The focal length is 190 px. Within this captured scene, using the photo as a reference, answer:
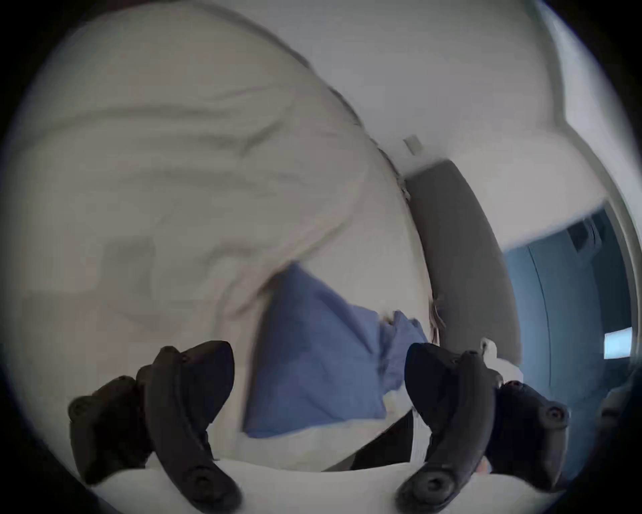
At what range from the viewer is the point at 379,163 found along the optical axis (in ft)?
2.86

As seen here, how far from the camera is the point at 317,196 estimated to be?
303 mm

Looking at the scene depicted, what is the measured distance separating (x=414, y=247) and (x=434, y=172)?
2.471 ft

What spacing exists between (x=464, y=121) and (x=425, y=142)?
0.37 m

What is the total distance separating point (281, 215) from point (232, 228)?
0.235 feet

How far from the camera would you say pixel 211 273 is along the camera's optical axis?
13.8cm

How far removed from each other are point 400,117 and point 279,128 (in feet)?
3.91

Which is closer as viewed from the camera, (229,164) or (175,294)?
(175,294)

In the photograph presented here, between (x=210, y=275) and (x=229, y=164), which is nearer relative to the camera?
(x=210, y=275)

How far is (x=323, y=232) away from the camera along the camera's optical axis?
29.0cm

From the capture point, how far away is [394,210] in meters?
0.78

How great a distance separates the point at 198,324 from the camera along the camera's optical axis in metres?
0.12

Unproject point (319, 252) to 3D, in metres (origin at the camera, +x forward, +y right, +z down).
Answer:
(0.267, -0.003, -0.008)

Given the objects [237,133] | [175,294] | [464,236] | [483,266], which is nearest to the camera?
[175,294]

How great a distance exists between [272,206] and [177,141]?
13.3 centimetres

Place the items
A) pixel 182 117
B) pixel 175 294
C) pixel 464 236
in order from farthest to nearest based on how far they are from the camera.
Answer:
1. pixel 464 236
2. pixel 182 117
3. pixel 175 294

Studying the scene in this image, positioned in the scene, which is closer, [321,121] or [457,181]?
[321,121]

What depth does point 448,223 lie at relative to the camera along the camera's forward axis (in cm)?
101.8

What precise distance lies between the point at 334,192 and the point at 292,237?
0.17 metres

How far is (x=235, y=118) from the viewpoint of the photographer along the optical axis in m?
0.20

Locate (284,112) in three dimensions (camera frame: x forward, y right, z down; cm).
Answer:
(29.6, -7.2, -28.3)

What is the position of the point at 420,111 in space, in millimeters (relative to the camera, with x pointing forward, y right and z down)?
(913, 662, -981)

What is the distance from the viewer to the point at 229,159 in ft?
0.59
